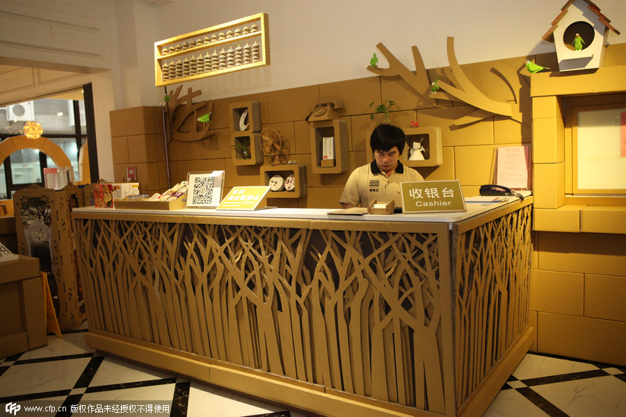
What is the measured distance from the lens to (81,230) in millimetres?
3570

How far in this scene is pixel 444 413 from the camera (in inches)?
82.7

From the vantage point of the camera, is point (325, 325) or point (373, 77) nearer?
point (325, 325)

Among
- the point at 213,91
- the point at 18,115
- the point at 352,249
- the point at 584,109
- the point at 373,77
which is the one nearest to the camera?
the point at 352,249

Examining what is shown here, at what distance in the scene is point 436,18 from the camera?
11.9 ft

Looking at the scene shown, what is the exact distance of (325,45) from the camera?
13.7 ft

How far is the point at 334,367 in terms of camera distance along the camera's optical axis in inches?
94.2

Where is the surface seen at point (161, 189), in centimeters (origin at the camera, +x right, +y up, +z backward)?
(-176, 22, -522)

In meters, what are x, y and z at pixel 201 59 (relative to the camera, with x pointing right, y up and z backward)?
(-0.93, 1.25, -3.78)

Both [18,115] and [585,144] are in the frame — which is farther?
[18,115]

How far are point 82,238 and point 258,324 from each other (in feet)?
6.02

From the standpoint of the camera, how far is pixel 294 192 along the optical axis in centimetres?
427

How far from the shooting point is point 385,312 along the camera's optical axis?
2.23m

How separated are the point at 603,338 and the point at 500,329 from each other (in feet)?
3.08

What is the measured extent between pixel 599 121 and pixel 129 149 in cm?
454

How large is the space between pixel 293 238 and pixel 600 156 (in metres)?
2.29

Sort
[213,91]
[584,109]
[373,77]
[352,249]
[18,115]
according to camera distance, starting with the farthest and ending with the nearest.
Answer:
[18,115] → [213,91] → [373,77] → [584,109] → [352,249]

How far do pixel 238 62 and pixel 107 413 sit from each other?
104 inches

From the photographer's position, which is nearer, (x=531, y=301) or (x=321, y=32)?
(x=531, y=301)

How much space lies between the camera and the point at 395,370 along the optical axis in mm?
2215

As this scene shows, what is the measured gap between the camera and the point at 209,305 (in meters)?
2.84

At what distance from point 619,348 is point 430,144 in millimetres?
1894

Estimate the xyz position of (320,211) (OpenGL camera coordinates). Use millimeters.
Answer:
(45, -17, -2523)
